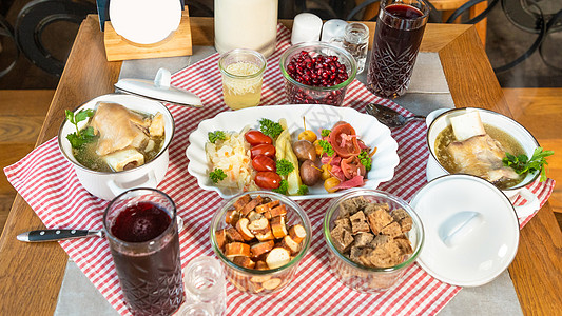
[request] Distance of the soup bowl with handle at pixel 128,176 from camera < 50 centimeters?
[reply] no
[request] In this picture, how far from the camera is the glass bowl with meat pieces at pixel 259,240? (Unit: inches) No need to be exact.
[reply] 37 inches
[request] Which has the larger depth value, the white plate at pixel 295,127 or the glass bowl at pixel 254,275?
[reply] the white plate
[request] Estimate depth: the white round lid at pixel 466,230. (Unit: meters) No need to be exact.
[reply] 0.96 meters
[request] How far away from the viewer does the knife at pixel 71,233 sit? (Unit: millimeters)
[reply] 996 millimeters
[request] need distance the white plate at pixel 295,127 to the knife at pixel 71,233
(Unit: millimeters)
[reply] 334 millimeters
